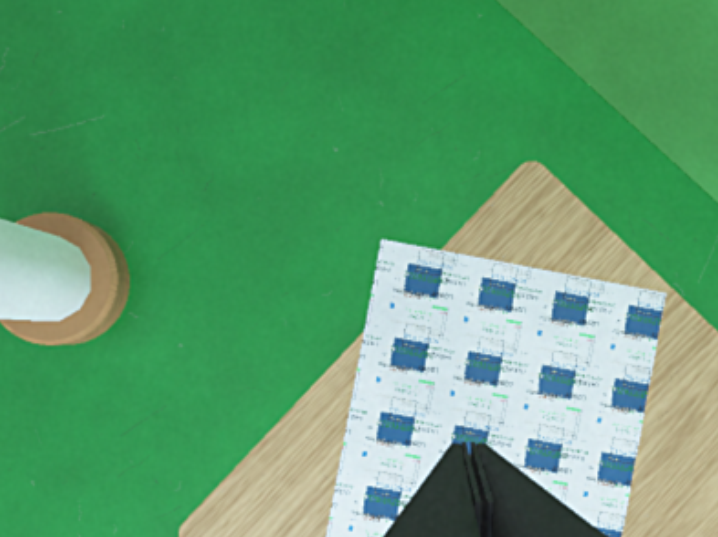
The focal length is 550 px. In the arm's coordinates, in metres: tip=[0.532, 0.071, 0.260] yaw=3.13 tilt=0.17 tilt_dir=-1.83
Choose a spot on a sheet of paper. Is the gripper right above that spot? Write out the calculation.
Sheet of paper: at (494, 384)
Spot straight below the gripper: (412, 379)
Offset right in the picture ≈ 0.059 m
Offset up in the picture ≈ -0.004 m
Picture right, in the arm's axes = (cos(yaw), sin(yaw)) = (cos(3.13), sin(3.13)) = (-1.000, 0.012)
Picture up, in the arm's axes = (-sin(yaw), cos(yaw)) = (-0.012, -1.000)
Move = offset right · picture right + offset up · picture up = 0.059 · (-1.000, 0.012) + (-0.004) · (-0.012, -1.000) = (-0.059, 0.005) m
Goal = tip + move = (0.532, 0.071) + (-0.059, 0.005) = (0.473, 0.076) m
Distance to move = √((-0.059)² + 0.005²) = 0.059 m
Lined up (within 0.02 m)? 0.059 ≥ 0.02, so no
